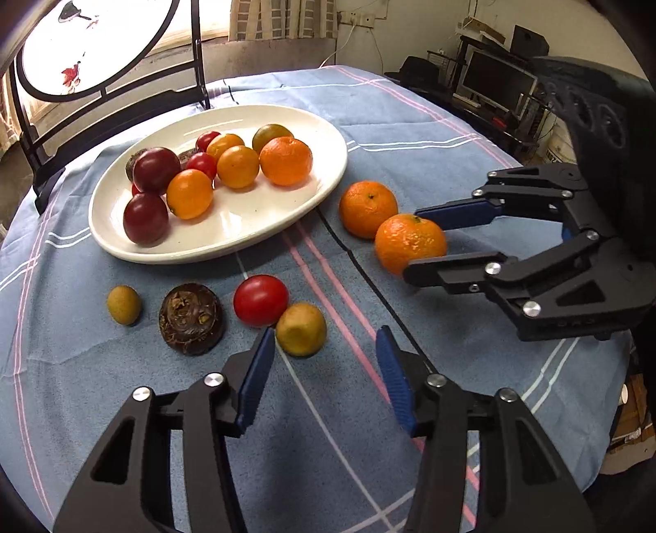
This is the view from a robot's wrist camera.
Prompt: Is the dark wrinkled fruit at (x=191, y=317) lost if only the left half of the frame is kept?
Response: no

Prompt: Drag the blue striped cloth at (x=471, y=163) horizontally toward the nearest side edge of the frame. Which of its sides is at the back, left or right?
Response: left

